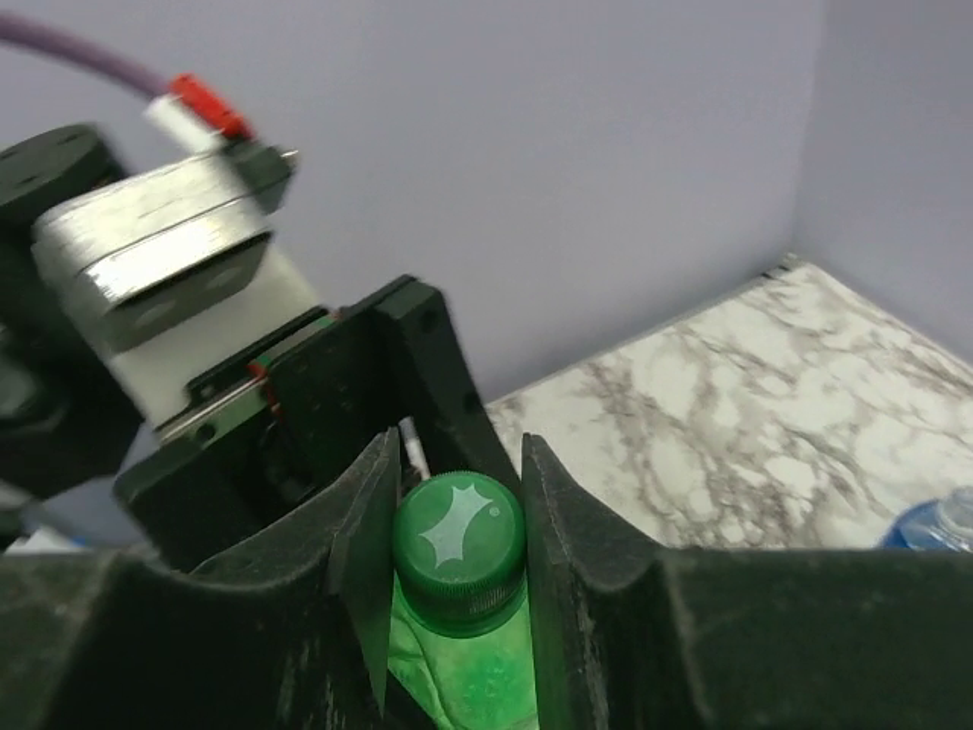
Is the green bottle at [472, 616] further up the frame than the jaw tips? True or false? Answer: False
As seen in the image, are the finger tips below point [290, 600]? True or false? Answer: False
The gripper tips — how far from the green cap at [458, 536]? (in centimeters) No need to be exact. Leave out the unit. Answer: 3
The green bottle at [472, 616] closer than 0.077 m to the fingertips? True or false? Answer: True
